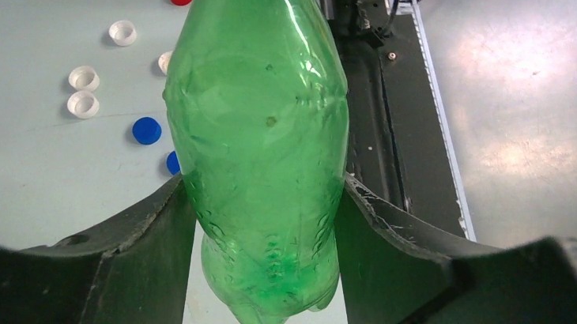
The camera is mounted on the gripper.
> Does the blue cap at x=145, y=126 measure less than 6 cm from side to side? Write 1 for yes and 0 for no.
1
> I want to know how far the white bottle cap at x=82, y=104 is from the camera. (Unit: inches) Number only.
15.7
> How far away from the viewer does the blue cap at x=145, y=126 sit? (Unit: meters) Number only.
0.384
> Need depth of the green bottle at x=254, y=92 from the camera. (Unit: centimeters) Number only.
8.7
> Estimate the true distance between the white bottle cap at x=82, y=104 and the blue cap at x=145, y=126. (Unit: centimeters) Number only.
8.6
